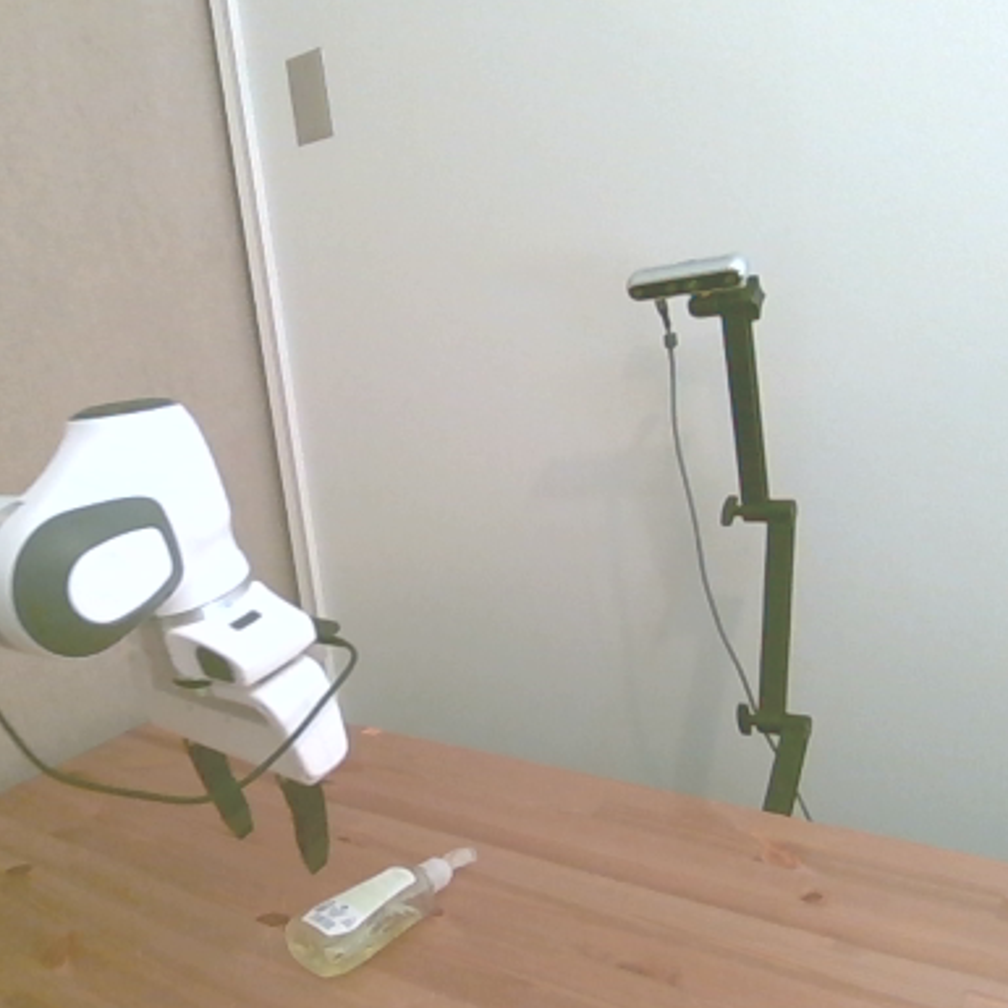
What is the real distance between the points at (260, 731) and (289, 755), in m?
0.03
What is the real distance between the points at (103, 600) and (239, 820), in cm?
28.3
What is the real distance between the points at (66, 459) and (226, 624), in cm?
14.2
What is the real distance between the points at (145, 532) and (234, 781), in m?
0.27
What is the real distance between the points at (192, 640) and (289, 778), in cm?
12.1
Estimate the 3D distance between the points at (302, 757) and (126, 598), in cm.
15.4
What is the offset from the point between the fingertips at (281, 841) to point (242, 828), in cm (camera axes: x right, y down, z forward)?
-3.2, -0.4, 2.4
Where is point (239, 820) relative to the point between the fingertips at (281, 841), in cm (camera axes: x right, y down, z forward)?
-3.4, -1.1, 2.1
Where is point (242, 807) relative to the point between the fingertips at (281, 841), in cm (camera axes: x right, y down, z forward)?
-3.2, -2.1, 2.2
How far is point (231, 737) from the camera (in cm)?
71.6
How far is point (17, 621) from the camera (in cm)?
57.5
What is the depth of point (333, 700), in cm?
66.8
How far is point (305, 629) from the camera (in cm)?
66.1
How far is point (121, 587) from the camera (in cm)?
59.3
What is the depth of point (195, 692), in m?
0.73
